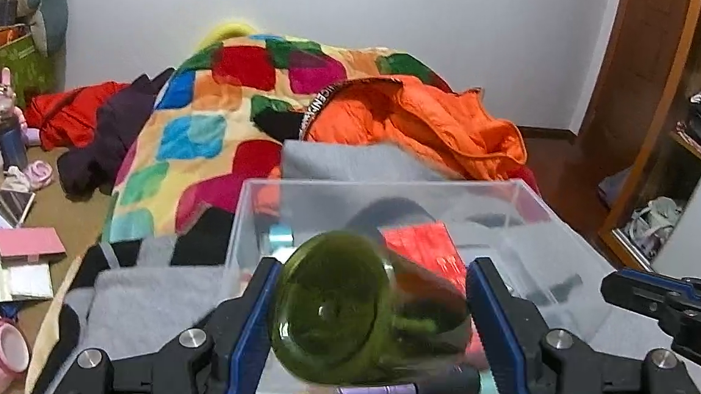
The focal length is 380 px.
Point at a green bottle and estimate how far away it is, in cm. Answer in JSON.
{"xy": [359, 314], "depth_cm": 8.9}
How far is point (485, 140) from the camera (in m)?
0.683
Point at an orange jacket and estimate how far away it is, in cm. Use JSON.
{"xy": [446, 130], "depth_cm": 55.9}
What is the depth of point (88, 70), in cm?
138.0
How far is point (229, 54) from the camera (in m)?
0.795
